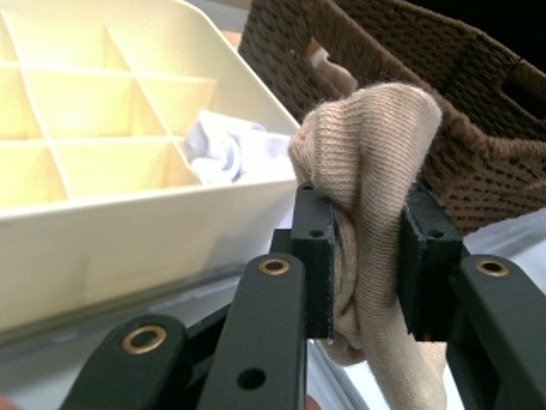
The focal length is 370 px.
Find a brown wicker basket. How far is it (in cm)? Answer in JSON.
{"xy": [504, 106], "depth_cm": 53.8}
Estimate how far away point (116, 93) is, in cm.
23.1
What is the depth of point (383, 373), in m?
0.10
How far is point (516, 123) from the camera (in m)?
0.53
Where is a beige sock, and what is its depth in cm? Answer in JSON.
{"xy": [360, 140], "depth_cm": 9.2}
